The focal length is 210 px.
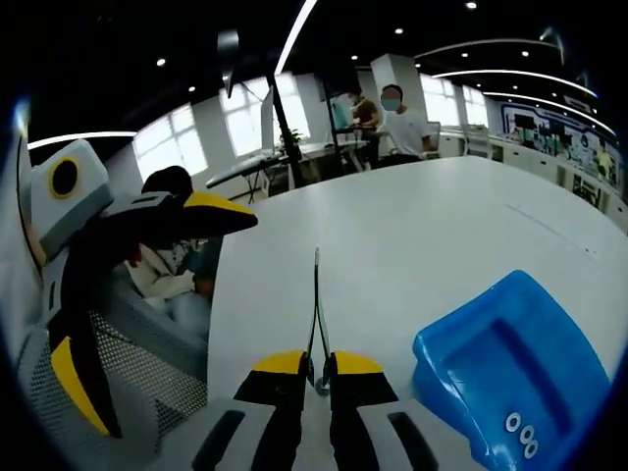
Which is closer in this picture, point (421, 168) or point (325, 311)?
point (325, 311)

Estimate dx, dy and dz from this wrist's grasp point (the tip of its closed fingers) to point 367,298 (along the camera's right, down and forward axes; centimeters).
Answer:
(4.7, -1.6, 7.3)

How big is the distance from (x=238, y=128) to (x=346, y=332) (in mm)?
4325

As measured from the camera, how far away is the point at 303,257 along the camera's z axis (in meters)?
0.286

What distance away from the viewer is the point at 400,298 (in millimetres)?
188

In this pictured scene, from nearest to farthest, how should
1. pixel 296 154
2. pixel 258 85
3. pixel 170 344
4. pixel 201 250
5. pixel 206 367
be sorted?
pixel 170 344 < pixel 206 367 < pixel 296 154 < pixel 201 250 < pixel 258 85

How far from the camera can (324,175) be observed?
8.549 feet

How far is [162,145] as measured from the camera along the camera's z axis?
115.79 inches

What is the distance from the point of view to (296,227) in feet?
1.228

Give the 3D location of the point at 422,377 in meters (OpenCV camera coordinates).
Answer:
(0.067, 0.079, 0.101)

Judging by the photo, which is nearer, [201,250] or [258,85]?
[201,250]

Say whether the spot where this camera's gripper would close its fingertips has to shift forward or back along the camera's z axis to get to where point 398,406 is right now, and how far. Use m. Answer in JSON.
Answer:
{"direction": "back", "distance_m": 0.076}

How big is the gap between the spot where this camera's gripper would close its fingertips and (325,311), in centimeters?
7.2

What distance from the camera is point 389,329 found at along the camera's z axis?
0.534 ft

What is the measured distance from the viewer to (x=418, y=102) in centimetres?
282.8

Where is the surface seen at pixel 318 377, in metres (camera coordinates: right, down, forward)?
(0.002, 0.096, 0.140)

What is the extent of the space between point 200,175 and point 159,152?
3.731 ft

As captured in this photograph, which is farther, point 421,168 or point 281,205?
point 421,168

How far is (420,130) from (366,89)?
10.036ft

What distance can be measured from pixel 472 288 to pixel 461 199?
266 mm

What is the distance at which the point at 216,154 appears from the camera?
3.449 m

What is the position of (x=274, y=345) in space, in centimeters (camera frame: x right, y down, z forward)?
(-3.8, 8.5, 17.2)

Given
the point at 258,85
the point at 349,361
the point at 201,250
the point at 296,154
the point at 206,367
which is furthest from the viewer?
the point at 258,85

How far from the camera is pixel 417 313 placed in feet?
0.549

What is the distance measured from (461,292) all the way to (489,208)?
258 millimetres

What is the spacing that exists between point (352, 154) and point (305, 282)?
203.1cm

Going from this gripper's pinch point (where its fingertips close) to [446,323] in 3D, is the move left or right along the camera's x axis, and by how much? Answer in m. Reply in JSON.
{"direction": "right", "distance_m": 0.072}
